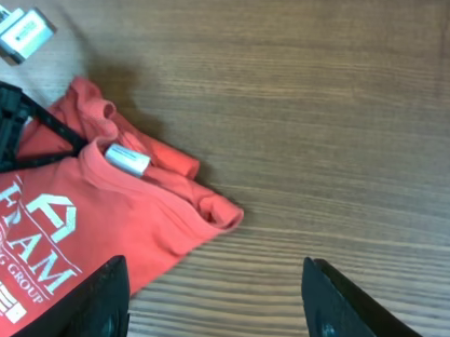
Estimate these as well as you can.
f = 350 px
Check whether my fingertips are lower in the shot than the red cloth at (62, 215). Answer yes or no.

Yes.

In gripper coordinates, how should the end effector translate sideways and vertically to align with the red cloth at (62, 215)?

It's 0.139 m to the left and 0.107 m down in the gripper's frame.

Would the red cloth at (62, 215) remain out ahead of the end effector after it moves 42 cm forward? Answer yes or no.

No

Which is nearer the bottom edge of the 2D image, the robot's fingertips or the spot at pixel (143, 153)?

The robot's fingertips are closer to the bottom edge than the spot at pixel (143, 153).

